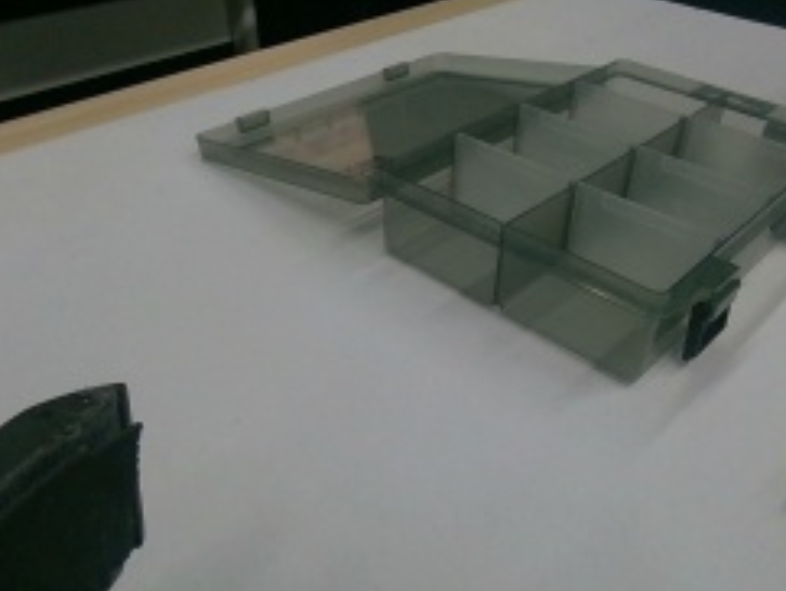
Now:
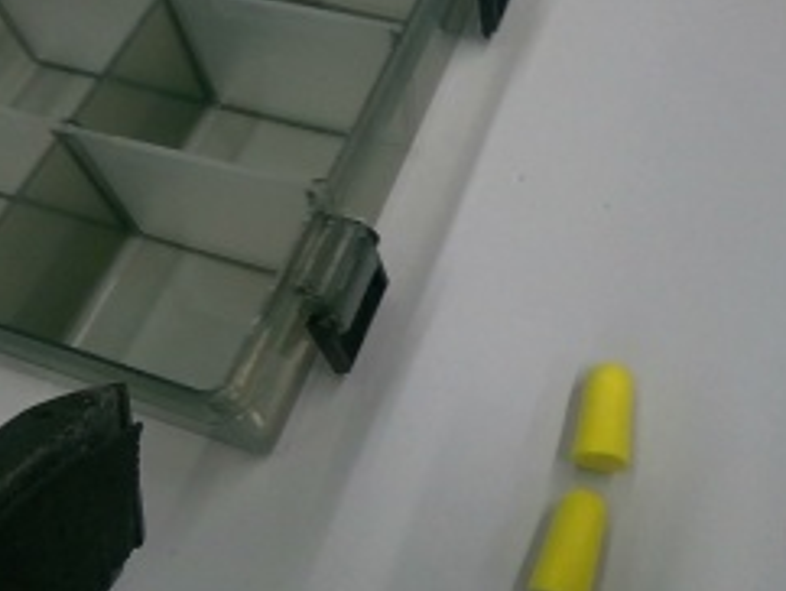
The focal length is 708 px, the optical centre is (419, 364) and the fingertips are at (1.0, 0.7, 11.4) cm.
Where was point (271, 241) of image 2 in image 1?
[663, 279]
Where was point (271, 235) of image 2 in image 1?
[667, 273]
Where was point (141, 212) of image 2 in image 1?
[580, 247]
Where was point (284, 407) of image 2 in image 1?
[648, 364]
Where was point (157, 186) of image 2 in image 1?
[605, 230]
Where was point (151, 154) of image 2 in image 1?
[623, 205]
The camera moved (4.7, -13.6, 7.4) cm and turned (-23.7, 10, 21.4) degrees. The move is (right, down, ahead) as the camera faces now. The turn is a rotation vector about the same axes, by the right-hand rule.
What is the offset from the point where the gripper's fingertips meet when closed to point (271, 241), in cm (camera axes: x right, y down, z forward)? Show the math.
Match in image 1: (663, 279)
Lens distortion: small
Without the rotation = (663, 279) rotated by (23.7, -10, -21.4) degrees = (450, -113)
Shift in y = -113 − 241 = -354 px
Pixels from centre = -113 − 364 = -477 px
Depth = (focal length × move down − pixels from centre × move ahead) ÷ shift = (708 × (-13.6) − (-477) × 7.4) ÷ (-354) = (-9628.8 − (-3529.8)) ÷ (-354) = -6099 ÷ (-354) = 17.2 cm
Right of the camera = (x − centre x) × depth ÷ focal length = (271 − 419) × 17.2 ÷ 708 = -3.6 cm
Down from the camera = (y − centre y) × depth ÷ focal length = (241 − 364) × 17.2 ÷ 708 = -3.0 cm
Offset = (right, down, depth) − fingertips = (-3.6, -3.0, 17.2) − (1.0, 0.7, 11.4) = (-4.6, -3.7, 5.8) cm
Between the fingers? no
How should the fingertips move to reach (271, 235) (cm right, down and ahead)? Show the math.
Match in image 1: (667, 273)
Lens distortion: small
Without the rotation = (667, 273) rotated by (23.7, -10, -21.4) degrees = (452, -122)
Shift in y = -122 − 235 = -357 px
Pixels from centre = -122 − 364 = -486 px
Depth = (focal length × move down − pixels from centre × move ahead) ÷ shift = (708 × (-13.6) − (-486) × 7.4) ÷ (-357) = (-9628.8 − (-3596.4)) ÷ (-357) = -6032.4 ÷ (-357) = 16.9 cm
Right of the camera = (x − centre x) × depth ÷ focal length = (271 − 419) × 16.9 ÷ 708 = -3.5 cm
Down from the camera = (y − centre y) × depth ÷ focal length = (235 − 364) × 16.9 ÷ 708 = -3.1 cm
Offset = (right, down, depth) − fingertips = (-3.5, -3.1, 16.9) − (1.0, 0.7, 11.4) = (-4.5, -3.8, 5.5) cm
Between the fingers? no
